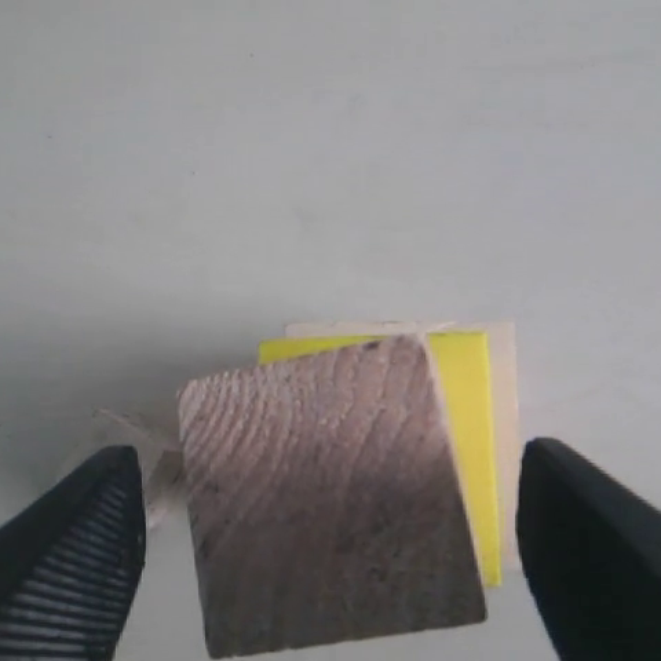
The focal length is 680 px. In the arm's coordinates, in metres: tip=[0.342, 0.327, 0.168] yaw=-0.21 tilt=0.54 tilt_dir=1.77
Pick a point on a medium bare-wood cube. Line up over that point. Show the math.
Medium bare-wood cube: pixel (329, 526)
Spot straight below the gripper: (331, 494)
Offset right in the image ≈ 0.000 m
Offset up in the image ≈ -0.006 m
Image right, in the arm's axes = (cos(yaw), sin(yaw)) = (cos(-0.21), sin(-0.21)) = (0.978, -0.208)
Image up, in the arm's axes = (-sin(yaw), cos(yaw)) = (0.208, 0.978)
Move = offset right × image right + offset up × image up = 0.000 × (0.978, -0.208) + (-0.006) × (0.208, 0.978) = (-0.001, -0.006) m
Target = tip + move = (0.342, 0.327) + (-0.001, -0.006) = (0.341, 0.321) m
Length of the move = √((-0.001)² + (-0.006)²) = 0.006 m
Lined up before moving (within 0.02 m)? 0.006 < 0.02, so yes
